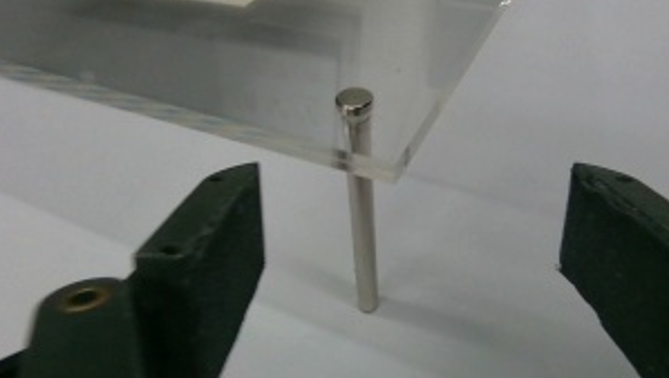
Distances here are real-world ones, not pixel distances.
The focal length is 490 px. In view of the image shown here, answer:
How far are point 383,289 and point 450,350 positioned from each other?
0.025 meters

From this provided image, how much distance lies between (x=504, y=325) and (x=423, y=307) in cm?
2.2

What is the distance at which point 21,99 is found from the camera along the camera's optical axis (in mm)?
232

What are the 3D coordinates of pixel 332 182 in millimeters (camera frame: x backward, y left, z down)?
(-170, 0, -2)

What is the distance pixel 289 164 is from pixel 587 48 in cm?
12.6

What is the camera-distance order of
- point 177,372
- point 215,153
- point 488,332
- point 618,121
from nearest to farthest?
point 177,372, point 488,332, point 618,121, point 215,153

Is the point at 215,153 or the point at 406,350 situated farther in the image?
the point at 215,153

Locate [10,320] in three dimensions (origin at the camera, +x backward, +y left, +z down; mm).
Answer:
(-163, 102, 42)

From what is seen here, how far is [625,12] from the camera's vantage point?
191 millimetres

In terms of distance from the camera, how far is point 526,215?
14.8 cm

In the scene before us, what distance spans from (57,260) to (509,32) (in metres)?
0.192

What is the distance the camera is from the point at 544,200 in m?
0.150

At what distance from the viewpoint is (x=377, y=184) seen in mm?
166

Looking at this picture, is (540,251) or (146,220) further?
(146,220)

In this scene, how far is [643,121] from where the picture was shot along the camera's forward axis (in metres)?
0.160

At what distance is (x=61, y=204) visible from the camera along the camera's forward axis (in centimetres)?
18.8

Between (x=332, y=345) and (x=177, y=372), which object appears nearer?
(x=177, y=372)

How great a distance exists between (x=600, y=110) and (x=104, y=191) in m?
0.185

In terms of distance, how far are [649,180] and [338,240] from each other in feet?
0.331

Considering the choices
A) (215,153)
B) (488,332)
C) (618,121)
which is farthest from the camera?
(215,153)

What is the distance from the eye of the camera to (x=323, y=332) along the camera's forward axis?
0.460ft

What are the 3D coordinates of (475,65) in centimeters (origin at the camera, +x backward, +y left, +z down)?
(-19.0, -5.7, -5.0)

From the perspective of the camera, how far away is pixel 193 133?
0.198 m
